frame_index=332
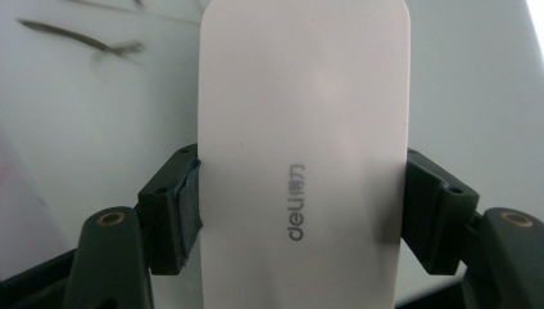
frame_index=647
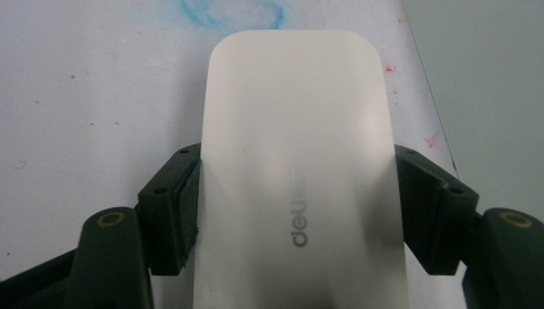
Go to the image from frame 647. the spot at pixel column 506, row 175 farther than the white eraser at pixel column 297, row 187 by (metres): 0.048
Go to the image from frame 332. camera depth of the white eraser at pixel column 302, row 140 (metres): 0.085
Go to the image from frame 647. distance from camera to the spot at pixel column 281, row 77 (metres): 0.085
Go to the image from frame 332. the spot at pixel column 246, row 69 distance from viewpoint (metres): 0.084
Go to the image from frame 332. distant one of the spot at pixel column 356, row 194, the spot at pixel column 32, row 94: spot at pixel column 32, row 94
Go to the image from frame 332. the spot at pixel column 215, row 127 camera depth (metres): 0.085
